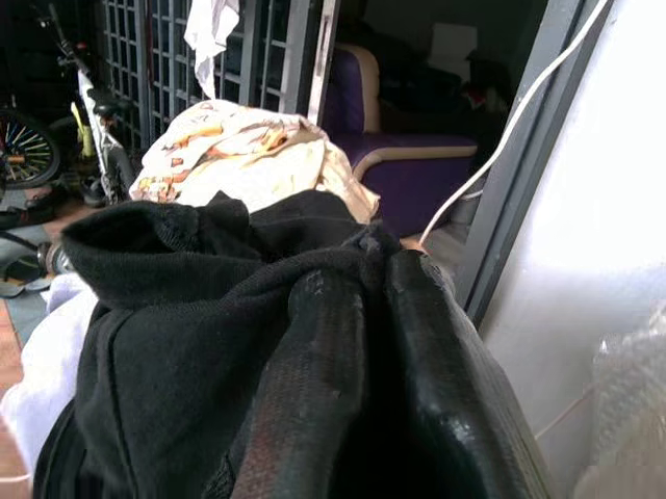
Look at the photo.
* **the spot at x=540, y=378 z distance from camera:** 0.77 metres
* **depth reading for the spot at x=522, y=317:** 0.79 metres
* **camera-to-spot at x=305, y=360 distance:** 0.06 metres
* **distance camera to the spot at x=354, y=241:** 0.10 metres
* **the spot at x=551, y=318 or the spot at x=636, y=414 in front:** The spot at x=636, y=414
